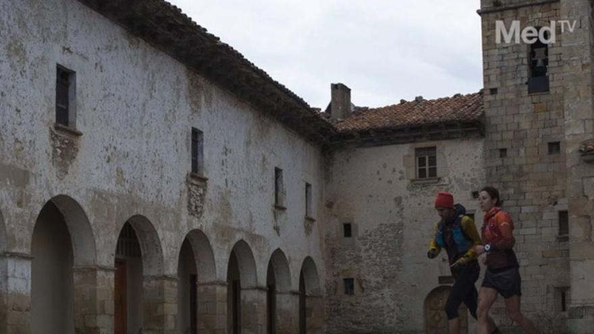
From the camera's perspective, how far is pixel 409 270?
101 ft

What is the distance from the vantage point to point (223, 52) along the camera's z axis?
24047 millimetres

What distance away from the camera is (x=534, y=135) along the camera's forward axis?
96.4ft

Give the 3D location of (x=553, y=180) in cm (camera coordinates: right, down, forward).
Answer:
(702, 37, 2898)

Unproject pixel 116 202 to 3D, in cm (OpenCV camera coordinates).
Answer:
(-340, 66, 1994)

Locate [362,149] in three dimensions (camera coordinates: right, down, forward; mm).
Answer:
(1973, -531, 32031)

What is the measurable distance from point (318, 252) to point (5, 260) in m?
16.0

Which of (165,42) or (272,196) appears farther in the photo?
(272,196)

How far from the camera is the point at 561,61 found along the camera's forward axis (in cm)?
2909

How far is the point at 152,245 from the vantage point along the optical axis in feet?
71.4

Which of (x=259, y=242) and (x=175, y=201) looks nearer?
(x=175, y=201)

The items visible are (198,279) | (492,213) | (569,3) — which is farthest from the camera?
(198,279)

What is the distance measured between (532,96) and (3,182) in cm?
1734

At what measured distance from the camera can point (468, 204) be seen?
30.2 meters

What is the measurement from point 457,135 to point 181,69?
1034 centimetres

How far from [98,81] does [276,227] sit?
9.65 meters

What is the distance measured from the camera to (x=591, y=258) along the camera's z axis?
742 inches

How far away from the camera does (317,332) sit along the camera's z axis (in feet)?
102

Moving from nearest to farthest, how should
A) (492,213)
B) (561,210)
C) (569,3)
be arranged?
(492,213) < (569,3) < (561,210)

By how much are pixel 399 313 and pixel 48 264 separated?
1300 cm

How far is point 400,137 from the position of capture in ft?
103

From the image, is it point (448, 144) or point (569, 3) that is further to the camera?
point (448, 144)

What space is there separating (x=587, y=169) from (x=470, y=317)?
11.9 metres
